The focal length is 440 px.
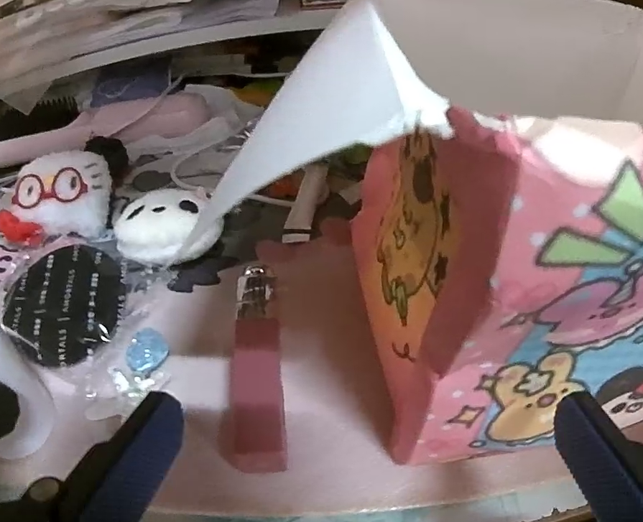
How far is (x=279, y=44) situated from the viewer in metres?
0.395

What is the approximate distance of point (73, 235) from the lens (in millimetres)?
230

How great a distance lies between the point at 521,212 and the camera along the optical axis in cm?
6.6

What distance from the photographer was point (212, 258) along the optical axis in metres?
0.228

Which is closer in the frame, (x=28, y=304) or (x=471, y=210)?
(x=471, y=210)

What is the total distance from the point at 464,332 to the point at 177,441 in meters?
0.078

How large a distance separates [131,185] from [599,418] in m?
0.289

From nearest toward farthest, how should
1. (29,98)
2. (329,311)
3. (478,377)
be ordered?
(478,377) < (329,311) < (29,98)

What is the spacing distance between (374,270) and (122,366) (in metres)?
0.118

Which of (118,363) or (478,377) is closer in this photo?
(478,377)

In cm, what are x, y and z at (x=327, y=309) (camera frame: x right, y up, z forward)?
(0.3, -2.3, 20.4)

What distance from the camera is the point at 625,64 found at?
168mm

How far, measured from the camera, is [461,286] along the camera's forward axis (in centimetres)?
9.1

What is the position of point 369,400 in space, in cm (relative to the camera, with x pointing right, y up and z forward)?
(1.8, -5.5, 16.8)

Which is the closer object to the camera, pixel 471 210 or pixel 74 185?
pixel 471 210

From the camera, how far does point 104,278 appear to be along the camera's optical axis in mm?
188

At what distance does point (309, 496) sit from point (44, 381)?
0.125 metres

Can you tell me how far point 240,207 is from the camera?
0.261 m

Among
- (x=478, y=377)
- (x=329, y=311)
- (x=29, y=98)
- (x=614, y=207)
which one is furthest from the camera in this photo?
(x=29, y=98)

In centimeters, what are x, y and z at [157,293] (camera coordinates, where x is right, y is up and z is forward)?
(-8.2, -1.6, 20.7)

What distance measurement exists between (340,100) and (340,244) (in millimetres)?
165

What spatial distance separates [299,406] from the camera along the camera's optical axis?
0.166 m

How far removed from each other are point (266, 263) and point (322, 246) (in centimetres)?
3.2
